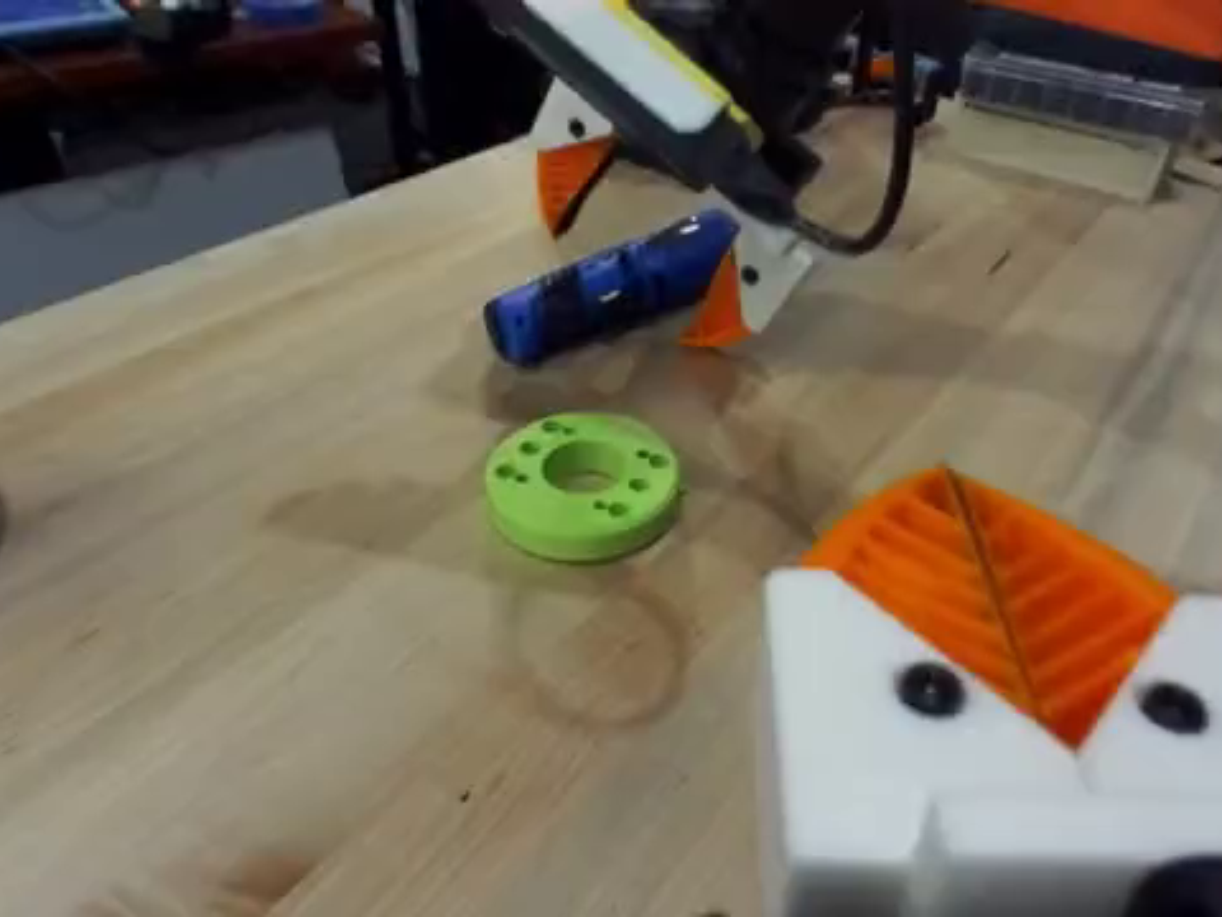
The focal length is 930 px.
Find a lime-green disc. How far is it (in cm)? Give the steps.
Location: (581, 469)
Edges: (487, 487), (681, 487)
Apparent size = 681 − 487 = 194 px
True size ≈ 8.5 cm
Depth = focal length × true size ÷ apparent size = 930 × 8.5 ÷ 194 = 40.7 cm
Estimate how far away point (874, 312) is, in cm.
59.9
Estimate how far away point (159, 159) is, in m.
1.351
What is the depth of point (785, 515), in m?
0.436
